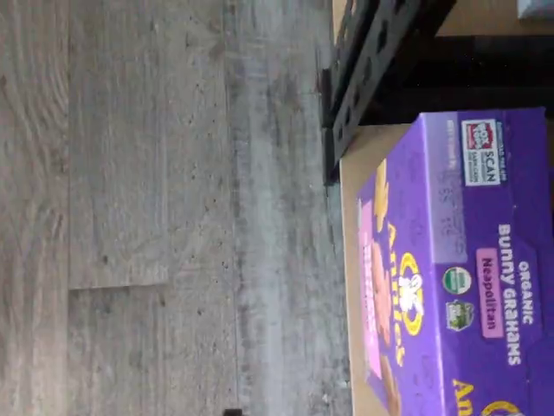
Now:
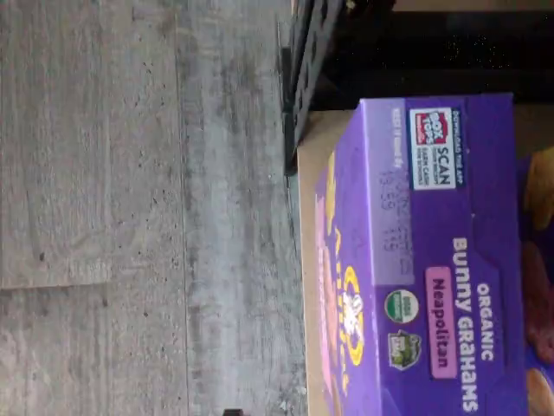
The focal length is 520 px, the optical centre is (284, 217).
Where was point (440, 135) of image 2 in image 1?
[486, 142]
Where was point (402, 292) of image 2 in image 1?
[457, 269]
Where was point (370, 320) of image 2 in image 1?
[430, 292]
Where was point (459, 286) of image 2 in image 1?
[503, 264]
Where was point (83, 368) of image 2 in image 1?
[143, 361]
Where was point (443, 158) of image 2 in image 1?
[489, 160]
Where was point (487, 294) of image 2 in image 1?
[527, 270]
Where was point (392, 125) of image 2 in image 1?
[447, 133]
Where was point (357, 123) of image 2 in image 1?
[416, 133]
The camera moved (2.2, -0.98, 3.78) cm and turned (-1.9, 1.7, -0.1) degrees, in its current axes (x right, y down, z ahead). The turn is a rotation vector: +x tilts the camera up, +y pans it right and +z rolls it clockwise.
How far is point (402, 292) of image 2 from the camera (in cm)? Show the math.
In image 1: (457, 269)
Lens distortion: small
Without the rotation = (457, 269) rotated by (1.9, -1.7, 0.1) degrees = (440, 252)
Parallax in y = 252 − 292 = -40 px
Pixels from centre = 252 − 217 = 35 px
Depth = (focal length × move down − pixels from centre × move ahead) / parallax = (520 × (-0.98) − 35 × 3.78) / (-40) = (-509.6 − 132.3) / (-40) = -641.9 / (-40) = 16.0 cm
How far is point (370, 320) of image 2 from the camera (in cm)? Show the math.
In image 1: (430, 292)
Lens distortion: small
Without the rotation = (430, 292) rotated by (1.9, -1.7, 0.1) degrees = (413, 274)
Parallax in y = 274 − 320 = -46 px
Pixels from centre = 274 − 217 = 57 px
Depth = (focal length × move down − pixels from centre × move ahead) / parallax = (520 × (-0.98) − 57 × 3.78) / (-46) = (-509.6 − 215.46) / (-46) = -725.06 / (-46) = 15.8 cm
